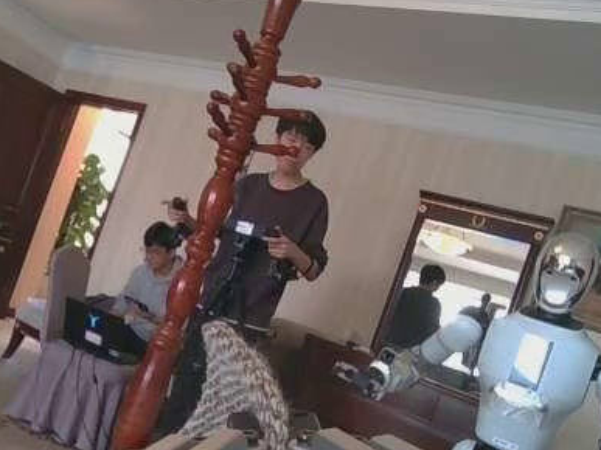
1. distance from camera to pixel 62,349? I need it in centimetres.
Looks like 283 centimetres.
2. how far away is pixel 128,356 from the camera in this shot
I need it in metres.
I'd estimate 2.96 metres.
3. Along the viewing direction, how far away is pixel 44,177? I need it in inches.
203 inches or so.
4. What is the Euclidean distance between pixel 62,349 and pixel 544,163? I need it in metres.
It's about 2.79 metres.
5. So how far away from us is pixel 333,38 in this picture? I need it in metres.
Approximately 3.61 metres.
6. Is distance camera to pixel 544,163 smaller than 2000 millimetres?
no
